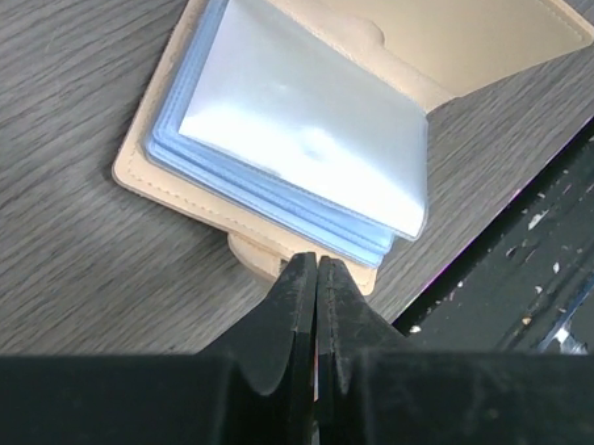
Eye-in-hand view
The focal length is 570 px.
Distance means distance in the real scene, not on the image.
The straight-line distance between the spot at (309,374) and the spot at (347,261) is twelve centimetres.
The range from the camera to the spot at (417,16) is eighteen centimetres.
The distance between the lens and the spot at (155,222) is nineteen centimetres.
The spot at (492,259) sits twenty-six centimetres from the camera.
